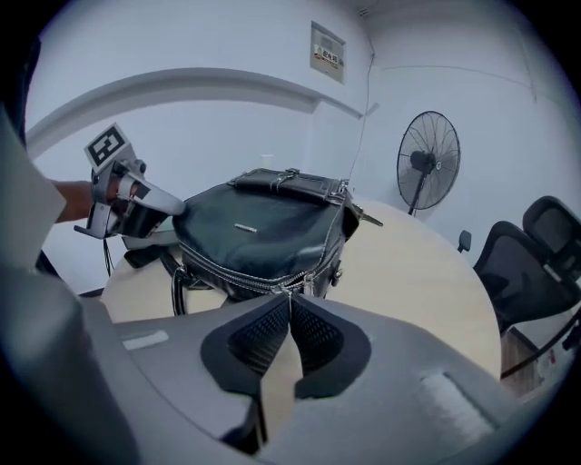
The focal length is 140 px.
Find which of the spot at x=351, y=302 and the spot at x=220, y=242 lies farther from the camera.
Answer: The spot at x=351, y=302
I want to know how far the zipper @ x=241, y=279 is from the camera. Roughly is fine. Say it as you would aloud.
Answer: Twelve centimetres
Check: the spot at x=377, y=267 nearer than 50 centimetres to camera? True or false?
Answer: True
